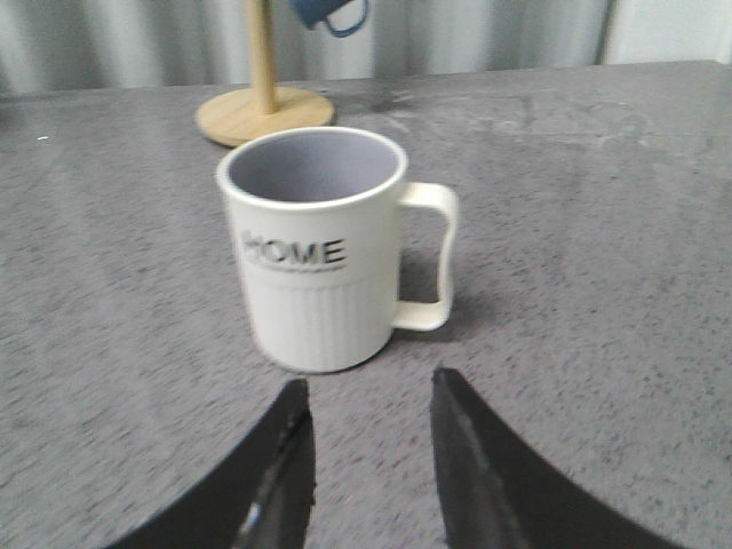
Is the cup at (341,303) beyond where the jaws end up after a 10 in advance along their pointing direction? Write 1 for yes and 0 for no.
0
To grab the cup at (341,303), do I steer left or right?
With respect to the fingers, the cup at (341,303) is located on the left.
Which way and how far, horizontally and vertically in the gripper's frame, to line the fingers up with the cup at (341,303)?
Aligning the claw with the cup at (341,303) in the gripper's own frame takes 0.5 in left and 1.5 in down.
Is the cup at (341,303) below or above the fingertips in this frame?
In the frame, the cup at (341,303) is above the fingertips.
